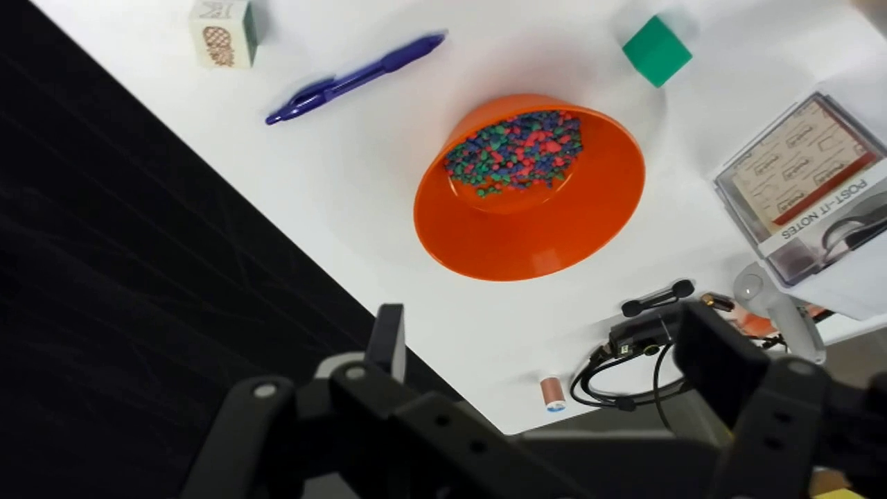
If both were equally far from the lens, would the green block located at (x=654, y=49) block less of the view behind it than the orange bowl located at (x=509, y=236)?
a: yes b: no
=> a: yes
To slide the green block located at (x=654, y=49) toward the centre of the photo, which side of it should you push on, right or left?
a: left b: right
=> b: right
